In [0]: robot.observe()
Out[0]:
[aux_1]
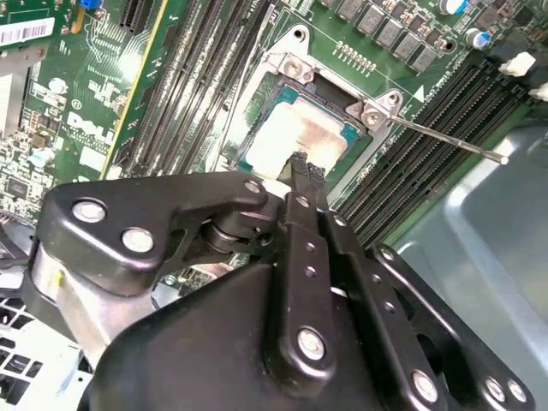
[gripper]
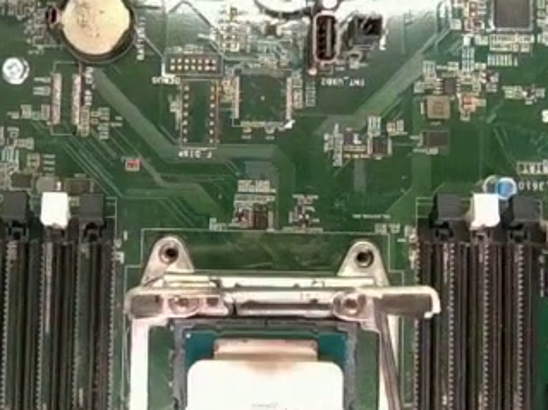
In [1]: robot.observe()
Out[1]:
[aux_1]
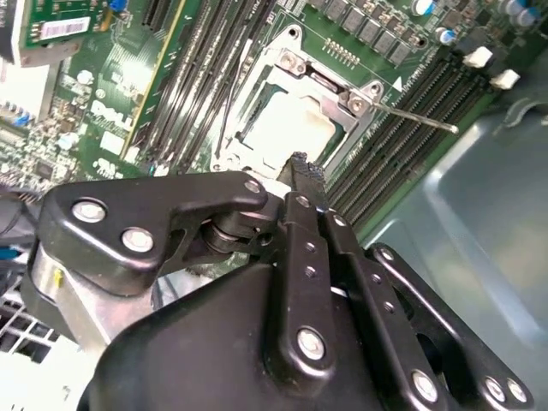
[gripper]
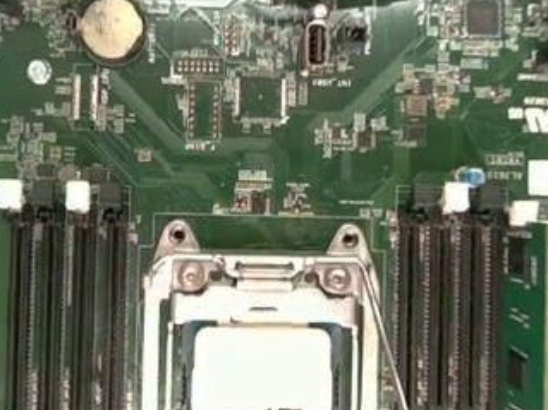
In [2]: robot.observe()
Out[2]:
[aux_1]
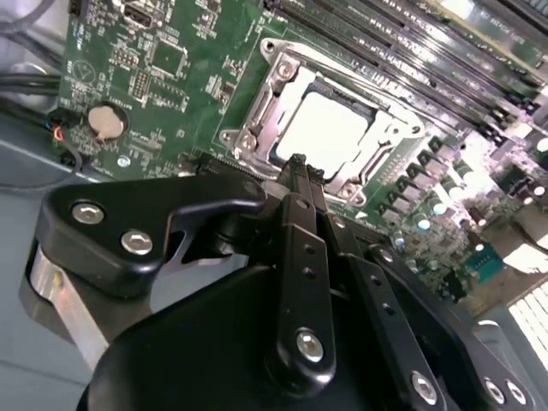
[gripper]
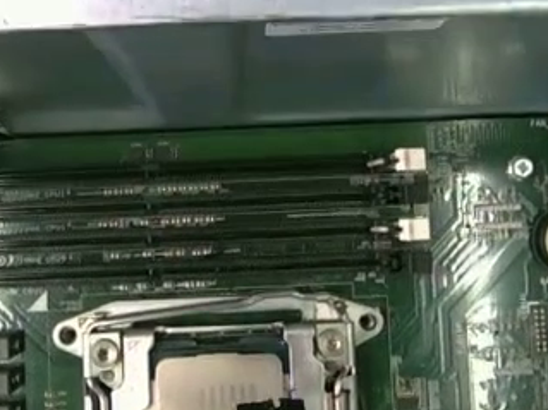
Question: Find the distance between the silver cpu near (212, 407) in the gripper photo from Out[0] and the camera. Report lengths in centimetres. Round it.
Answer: 19 centimeters

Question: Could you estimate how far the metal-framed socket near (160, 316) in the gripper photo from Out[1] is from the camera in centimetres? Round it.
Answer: 22 centimeters

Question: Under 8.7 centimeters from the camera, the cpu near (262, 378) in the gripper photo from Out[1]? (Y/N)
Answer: N

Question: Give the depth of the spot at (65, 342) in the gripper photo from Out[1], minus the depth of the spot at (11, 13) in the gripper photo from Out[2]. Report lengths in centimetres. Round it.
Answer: 15 centimeters

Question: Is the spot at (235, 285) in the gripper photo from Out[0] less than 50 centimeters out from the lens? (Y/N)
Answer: Y

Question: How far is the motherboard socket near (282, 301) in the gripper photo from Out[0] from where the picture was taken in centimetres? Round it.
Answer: 19 centimeters

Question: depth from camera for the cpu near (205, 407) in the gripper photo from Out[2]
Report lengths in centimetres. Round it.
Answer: 21 centimeters

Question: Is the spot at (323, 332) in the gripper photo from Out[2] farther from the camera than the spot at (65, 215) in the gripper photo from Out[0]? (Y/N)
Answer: Y

